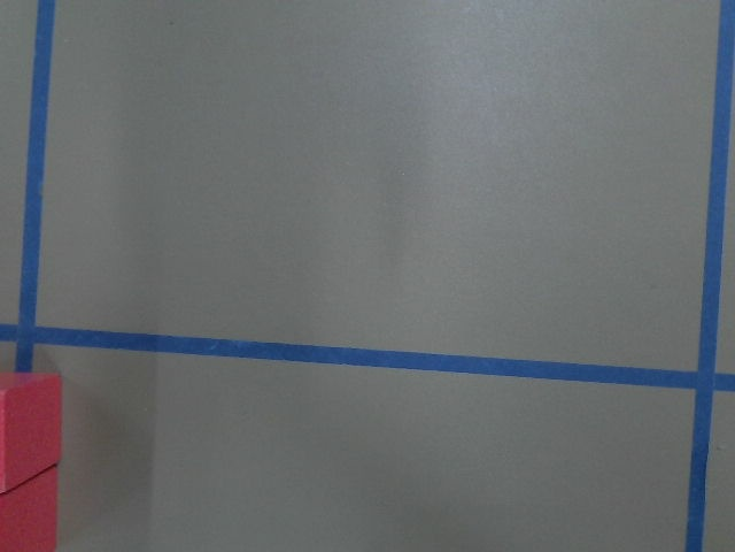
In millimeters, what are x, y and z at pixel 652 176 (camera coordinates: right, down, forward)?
(166, -57, 308)

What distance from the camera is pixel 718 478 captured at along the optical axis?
1.005ft

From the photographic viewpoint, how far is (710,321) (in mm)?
307

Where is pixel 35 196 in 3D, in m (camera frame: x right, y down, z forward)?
(-0.194, -0.046, 0.309)

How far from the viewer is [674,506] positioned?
0.306 m

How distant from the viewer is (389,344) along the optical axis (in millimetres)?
308

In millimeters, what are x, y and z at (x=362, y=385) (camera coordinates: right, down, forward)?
(-3, 65, 307)

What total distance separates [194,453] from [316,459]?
71 mm

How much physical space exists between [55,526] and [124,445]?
0.059m

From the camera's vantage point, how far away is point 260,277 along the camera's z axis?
308mm

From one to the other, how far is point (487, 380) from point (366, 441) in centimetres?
7.8

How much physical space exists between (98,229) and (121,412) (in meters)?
0.107

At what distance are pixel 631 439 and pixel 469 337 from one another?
0.364 ft

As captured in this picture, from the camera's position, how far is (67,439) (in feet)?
1.008

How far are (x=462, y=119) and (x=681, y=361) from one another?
0.623ft

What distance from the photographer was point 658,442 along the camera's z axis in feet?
1.005

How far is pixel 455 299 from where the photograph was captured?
30.8 cm

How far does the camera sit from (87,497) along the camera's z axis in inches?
12.09
